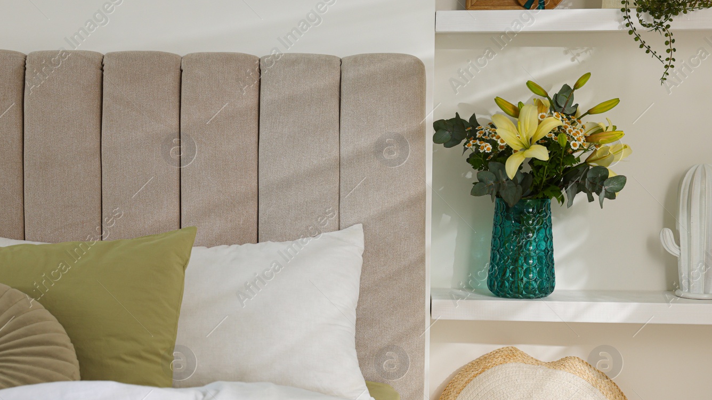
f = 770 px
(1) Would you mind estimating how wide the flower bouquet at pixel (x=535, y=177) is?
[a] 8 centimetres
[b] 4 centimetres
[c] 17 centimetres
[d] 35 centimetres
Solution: [d]
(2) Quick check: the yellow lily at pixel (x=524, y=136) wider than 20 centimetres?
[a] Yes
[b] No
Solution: [b]
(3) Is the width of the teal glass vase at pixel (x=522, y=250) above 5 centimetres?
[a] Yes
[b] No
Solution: [a]
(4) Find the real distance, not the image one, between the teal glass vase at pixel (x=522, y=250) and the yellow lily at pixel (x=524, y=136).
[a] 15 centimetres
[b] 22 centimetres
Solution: [b]
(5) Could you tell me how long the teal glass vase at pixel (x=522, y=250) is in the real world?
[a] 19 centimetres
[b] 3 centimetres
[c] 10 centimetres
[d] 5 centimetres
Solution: [a]
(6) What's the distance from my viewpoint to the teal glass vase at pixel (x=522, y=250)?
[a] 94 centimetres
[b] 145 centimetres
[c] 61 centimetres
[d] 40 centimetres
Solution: [b]
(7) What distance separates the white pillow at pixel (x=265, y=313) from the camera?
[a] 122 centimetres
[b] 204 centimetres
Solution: [a]
